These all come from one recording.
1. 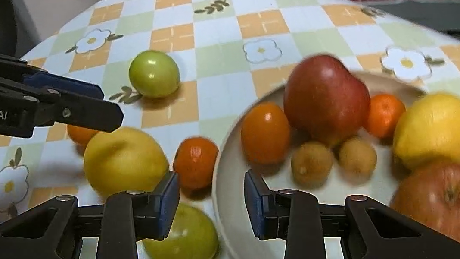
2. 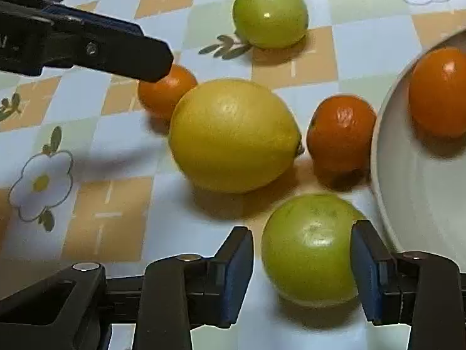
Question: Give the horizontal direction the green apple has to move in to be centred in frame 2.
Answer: Left.

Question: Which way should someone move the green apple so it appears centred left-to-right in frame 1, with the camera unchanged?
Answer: Right.

